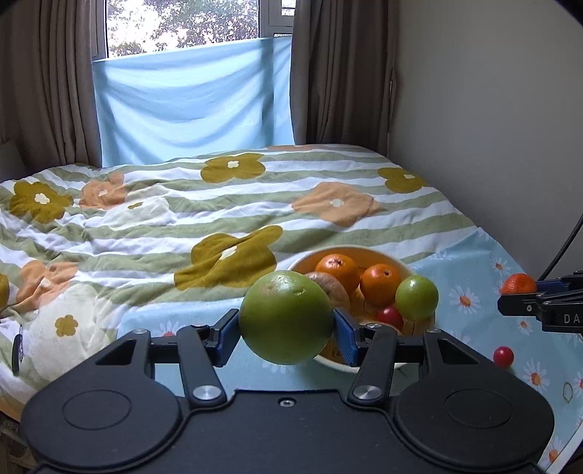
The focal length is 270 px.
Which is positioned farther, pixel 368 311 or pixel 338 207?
pixel 338 207

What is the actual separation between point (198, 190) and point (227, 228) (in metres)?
0.27

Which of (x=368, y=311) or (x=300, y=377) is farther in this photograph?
(x=368, y=311)

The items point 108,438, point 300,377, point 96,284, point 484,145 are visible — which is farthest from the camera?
point 484,145

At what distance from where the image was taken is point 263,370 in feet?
0.94

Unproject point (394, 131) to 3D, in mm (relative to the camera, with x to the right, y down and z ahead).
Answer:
(608, -683, 1342)

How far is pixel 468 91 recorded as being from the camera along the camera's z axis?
77.7 centimetres

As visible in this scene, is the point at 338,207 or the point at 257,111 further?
the point at 257,111

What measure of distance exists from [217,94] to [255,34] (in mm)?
425

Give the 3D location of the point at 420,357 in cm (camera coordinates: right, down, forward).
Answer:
(5.2, 4.1, 9.1)

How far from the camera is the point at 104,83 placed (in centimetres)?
100.4

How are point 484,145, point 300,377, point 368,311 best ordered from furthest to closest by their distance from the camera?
1. point 484,145
2. point 368,311
3. point 300,377

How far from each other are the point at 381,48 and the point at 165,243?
1.42 meters

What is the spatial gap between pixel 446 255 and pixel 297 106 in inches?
47.39

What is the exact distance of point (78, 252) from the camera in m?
0.70

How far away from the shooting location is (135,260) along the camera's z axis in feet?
2.26

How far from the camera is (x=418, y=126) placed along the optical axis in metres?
1.15

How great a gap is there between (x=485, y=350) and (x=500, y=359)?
0.03m

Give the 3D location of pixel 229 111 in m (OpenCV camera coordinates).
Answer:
(-0.320, -0.789, 1.350)

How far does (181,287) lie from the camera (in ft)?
2.01

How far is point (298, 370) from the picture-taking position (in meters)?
0.29

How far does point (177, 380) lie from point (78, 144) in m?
1.48

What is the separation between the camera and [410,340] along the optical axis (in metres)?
0.10
